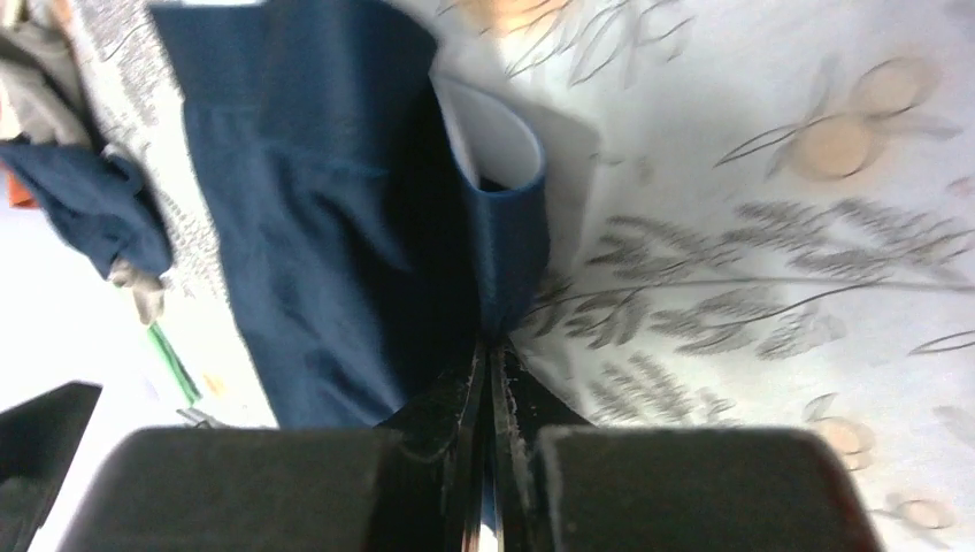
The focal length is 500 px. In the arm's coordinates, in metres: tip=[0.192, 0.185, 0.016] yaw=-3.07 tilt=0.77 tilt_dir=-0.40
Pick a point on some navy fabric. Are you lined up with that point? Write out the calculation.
Navy fabric: pixel (83, 184)
Going straight down, the gripper lands at: (509, 328)
Error right in the image ≈ -0.332 m
Error up in the image ≈ -0.022 m (measured parallel to the ground, though from here the point appears above the landing spot)
Image right, in the arm's axes = (cos(yaw), sin(yaw)) = (cos(-3.07), sin(-3.07)) = (-0.997, -0.072)
Image up, in the arm's axes = (-sin(yaw), cos(yaw)) = (0.072, -0.997)
Move = error right × image right + error up × image up = -0.332 × (-0.997, -0.072) + (-0.022) × (0.072, -0.997) = (0.329, 0.046) m
New position = tip + move = (0.192, 0.185) + (0.329, 0.046) = (0.521, 0.231) m
Length of the move = √(0.329² + 0.046²) = 0.332 m
Lined up (within 0.02 m)? 0.332 ≥ 0.02, so no
